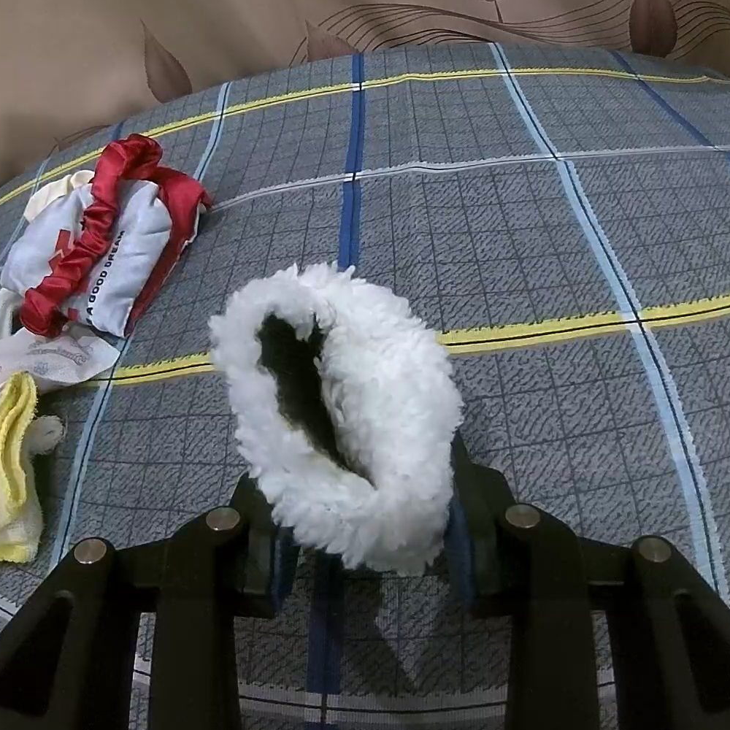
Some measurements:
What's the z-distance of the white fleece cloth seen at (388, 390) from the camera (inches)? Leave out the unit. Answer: 3.4
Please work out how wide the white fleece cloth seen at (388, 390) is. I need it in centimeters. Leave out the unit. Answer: 4.4
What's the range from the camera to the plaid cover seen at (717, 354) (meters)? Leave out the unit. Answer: 0.120
